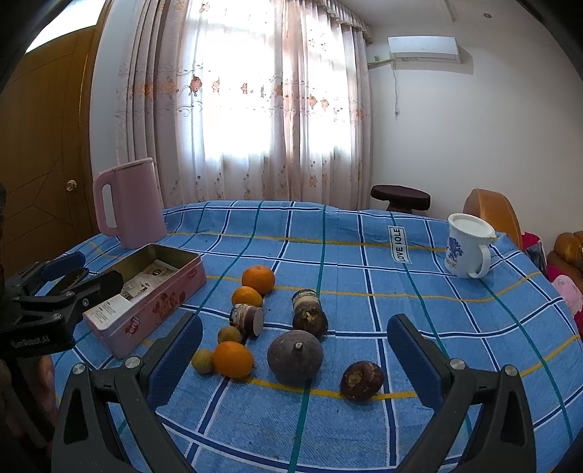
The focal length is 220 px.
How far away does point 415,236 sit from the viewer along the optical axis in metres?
0.414

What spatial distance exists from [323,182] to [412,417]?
1.928 metres

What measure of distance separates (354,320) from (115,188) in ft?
1.867

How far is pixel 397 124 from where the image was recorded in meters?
2.019

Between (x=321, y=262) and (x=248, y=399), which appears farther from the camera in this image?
(x=321, y=262)

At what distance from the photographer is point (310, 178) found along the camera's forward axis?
1.765 metres

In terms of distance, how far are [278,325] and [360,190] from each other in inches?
92.09

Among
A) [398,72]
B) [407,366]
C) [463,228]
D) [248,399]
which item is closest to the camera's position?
[407,366]

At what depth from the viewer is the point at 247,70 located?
1041 millimetres

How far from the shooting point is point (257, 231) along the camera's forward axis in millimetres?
489

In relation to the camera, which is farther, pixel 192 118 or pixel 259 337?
pixel 192 118

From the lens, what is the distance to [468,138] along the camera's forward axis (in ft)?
5.022

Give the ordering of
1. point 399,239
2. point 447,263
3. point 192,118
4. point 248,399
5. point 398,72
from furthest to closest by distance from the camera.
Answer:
1. point 398,72
2. point 192,118
3. point 399,239
4. point 447,263
5. point 248,399

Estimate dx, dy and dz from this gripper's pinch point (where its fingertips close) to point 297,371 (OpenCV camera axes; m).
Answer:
(0.002, 0.066, 0.040)

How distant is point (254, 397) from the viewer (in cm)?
16.7

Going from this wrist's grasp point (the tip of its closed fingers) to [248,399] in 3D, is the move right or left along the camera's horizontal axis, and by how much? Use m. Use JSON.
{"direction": "left", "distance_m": 0.042}

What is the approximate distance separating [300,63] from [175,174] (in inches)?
48.93

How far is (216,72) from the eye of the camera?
0.927 meters

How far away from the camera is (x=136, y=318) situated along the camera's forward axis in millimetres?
208

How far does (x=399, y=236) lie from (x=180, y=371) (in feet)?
1.441

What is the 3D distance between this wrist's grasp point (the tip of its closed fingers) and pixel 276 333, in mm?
132

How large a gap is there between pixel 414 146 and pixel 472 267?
2286 mm

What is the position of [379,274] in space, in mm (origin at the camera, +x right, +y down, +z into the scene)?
(142, 39, 349)

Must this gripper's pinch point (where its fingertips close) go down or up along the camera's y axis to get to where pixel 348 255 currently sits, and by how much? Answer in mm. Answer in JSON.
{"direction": "up", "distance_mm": 27}

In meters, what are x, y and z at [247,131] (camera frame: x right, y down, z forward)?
(-0.294, -0.750, 1.241)

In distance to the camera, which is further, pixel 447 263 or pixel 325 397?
pixel 447 263

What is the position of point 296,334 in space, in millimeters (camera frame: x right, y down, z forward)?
(2, 75, 189)
